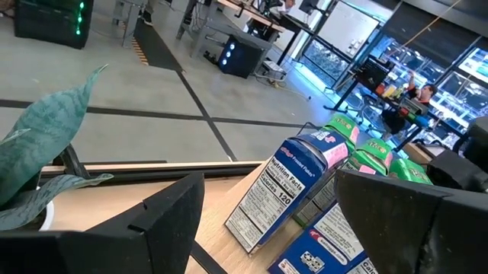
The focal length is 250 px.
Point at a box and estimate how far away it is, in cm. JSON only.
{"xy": [309, 153], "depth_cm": 19.4}
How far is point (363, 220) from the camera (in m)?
0.083
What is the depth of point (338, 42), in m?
3.323
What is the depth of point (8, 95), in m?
1.397
